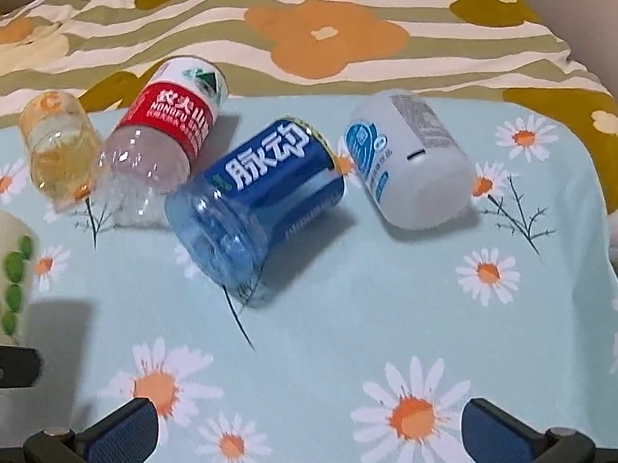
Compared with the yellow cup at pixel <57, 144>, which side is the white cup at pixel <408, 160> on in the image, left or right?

Right

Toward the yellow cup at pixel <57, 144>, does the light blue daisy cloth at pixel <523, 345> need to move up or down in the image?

Up

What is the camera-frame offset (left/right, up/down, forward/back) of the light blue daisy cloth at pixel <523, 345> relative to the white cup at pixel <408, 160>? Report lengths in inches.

Right 2.5 inches / down 3.9 inches / back 0.1 inches

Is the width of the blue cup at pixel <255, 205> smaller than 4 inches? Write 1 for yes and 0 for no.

1

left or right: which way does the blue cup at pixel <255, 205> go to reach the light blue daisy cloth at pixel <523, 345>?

Right

